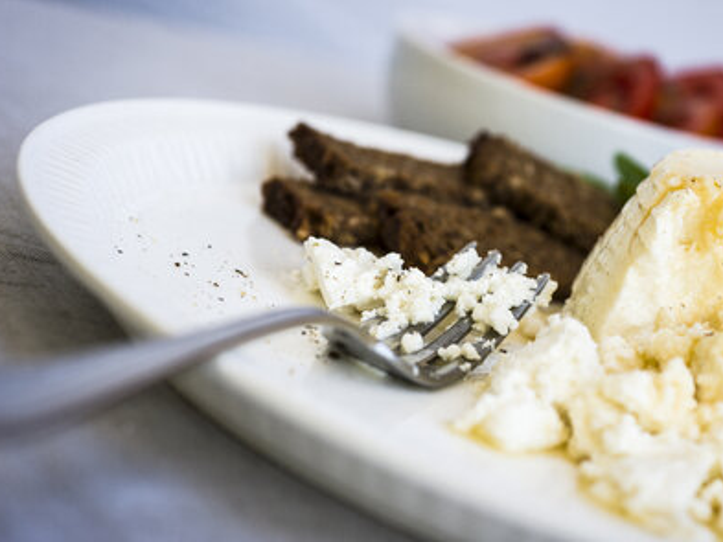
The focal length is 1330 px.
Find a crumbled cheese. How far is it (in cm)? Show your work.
Location: (413, 289)
Edge pixels: (302, 276), (547, 300)
Size in pixels = √((547 - 302)² + (300 - 276)²) = 246 px
True size ≈ 5.8 cm
Distance from the camera = focal length · true size / size in pixels = 1330 · 5.8 / 246 = 31.4 cm
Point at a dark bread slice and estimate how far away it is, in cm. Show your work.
Location: (468, 225)
Edge pixels: (379, 214), (582, 261)
Size in pixels = √((582 - 379)² + (261 - 214)²) = 208 px
True size ≈ 5.7 cm
Distance from the camera = focal length · true size / size in pixels = 1330 · 5.7 / 208 = 36.4 cm
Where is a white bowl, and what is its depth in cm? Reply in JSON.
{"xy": [510, 103], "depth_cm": 48.6}
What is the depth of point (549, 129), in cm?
48.4
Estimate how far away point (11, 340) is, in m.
0.270
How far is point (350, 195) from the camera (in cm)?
38.5
